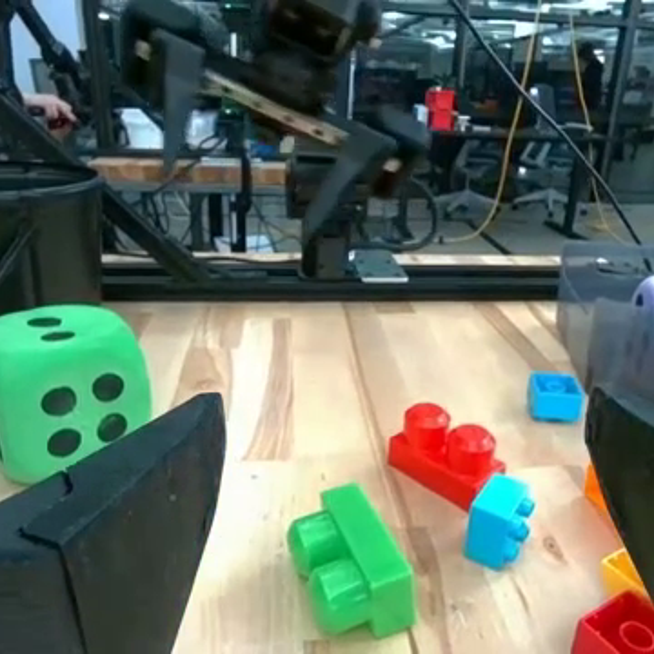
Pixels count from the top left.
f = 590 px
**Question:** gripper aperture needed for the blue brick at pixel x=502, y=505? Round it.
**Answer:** Approx. 0.03 metres

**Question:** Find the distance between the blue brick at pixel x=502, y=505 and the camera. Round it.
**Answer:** Approx. 0.28 metres

